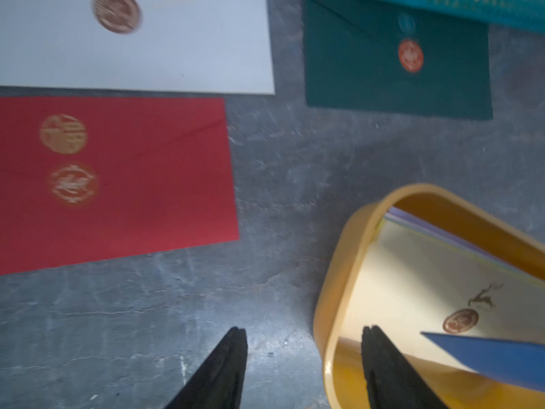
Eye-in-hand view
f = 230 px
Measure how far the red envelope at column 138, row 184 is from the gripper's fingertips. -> Looks like 15.9 cm.
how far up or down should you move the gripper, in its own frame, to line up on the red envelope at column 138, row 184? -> You'd move 2.4 cm up.
